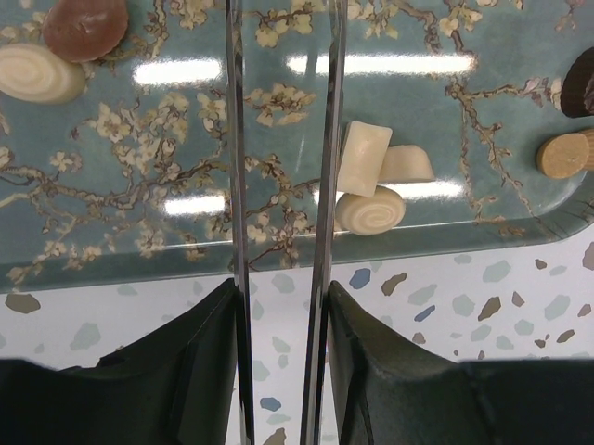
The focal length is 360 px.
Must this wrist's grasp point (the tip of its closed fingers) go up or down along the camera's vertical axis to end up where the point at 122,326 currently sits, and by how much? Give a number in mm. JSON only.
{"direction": "down", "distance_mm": 40}

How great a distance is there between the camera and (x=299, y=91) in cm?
18.3

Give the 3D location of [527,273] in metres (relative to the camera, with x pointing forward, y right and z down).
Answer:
(0.238, 0.149, 0.032)

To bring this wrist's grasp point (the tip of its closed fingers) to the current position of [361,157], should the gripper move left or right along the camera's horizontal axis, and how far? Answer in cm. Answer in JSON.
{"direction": "right", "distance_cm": 3.7}

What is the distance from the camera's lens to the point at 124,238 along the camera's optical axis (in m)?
0.20

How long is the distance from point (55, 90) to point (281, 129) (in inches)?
4.15

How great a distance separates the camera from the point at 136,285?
0.714 ft

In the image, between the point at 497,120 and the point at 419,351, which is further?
the point at 497,120

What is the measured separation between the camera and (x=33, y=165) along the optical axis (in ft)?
0.61

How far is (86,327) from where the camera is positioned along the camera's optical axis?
0.22m

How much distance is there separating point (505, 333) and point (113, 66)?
0.29 m

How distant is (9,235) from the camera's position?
7.74 inches

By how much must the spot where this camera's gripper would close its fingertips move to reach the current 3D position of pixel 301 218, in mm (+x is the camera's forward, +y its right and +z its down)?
(59, 7, -28)

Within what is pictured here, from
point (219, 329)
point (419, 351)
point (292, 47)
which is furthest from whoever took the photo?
point (292, 47)

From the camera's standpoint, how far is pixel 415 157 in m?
0.17

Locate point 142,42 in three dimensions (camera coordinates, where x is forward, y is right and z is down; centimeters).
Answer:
(16.9, -7.6, -8.7)

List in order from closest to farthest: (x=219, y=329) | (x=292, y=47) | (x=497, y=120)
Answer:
(x=219, y=329) < (x=292, y=47) < (x=497, y=120)

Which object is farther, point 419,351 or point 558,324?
point 558,324

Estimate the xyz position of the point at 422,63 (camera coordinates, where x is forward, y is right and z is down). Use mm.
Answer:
(183, 61, -83)

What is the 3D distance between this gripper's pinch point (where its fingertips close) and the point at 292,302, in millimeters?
86

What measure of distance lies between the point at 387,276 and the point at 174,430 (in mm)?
182

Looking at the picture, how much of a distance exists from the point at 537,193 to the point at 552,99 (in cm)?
5.3

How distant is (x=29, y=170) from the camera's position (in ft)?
0.61

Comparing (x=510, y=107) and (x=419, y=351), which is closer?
(x=419, y=351)

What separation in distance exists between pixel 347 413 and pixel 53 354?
0.753 ft

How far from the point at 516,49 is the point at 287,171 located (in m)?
0.14

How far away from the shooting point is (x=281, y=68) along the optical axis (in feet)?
0.58
